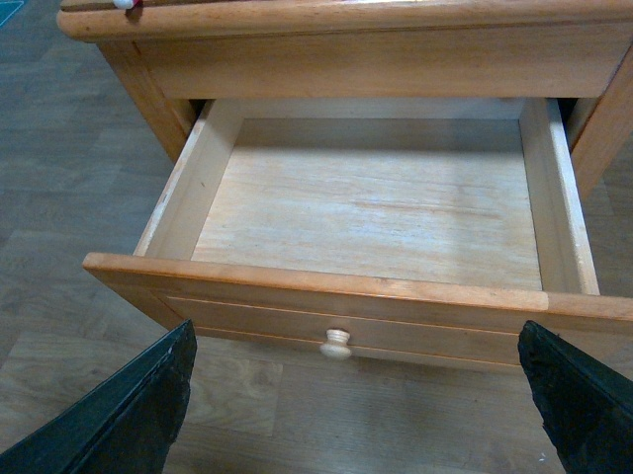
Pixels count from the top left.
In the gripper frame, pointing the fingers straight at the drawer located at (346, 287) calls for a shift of 10 mm to the right and 72 mm down.
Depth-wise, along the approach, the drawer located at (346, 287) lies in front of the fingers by 115 mm.
